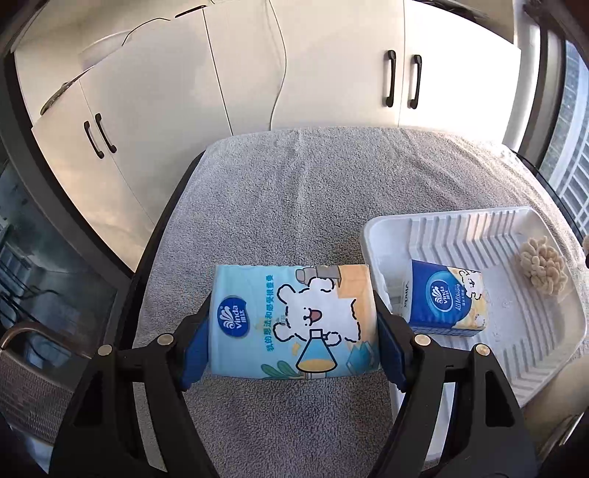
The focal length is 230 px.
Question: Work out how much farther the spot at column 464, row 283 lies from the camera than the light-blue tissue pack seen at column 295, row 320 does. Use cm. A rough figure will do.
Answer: 5 cm

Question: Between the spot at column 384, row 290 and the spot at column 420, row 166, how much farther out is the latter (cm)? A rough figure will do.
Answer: 13 cm

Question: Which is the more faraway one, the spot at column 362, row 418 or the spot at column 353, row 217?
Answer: the spot at column 353, row 217

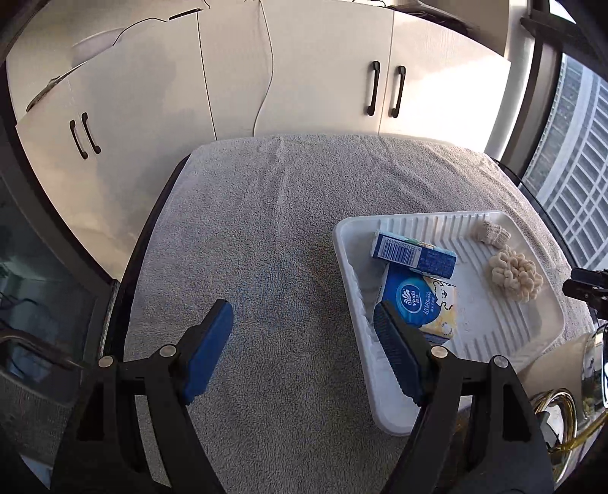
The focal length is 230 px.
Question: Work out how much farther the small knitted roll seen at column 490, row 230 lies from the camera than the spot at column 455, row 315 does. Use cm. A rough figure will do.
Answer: 6 cm

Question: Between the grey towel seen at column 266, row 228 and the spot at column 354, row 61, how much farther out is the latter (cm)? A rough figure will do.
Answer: 10 cm

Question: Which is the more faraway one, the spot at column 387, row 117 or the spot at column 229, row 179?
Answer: the spot at column 387, row 117

